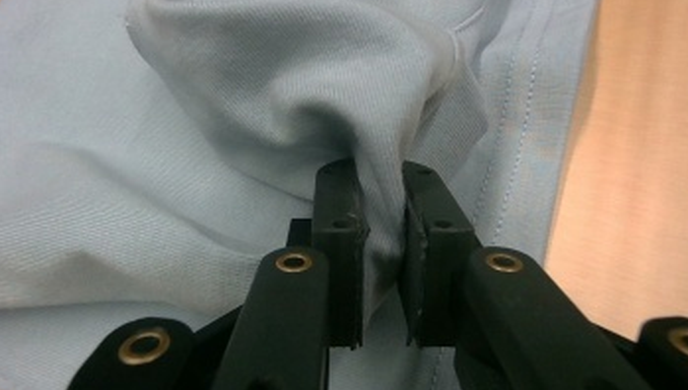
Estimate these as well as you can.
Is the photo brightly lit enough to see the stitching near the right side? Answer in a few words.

Yes, it is visible

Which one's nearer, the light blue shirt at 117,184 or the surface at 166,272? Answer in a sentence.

From the camera's viewpoint, the closer of the light blue shirt at 117,184 and the surface at 166,272 is the surface at 166,272.

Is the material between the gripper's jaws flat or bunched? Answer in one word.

Bunched

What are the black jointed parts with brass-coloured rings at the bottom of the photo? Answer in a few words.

The gripper's fingers

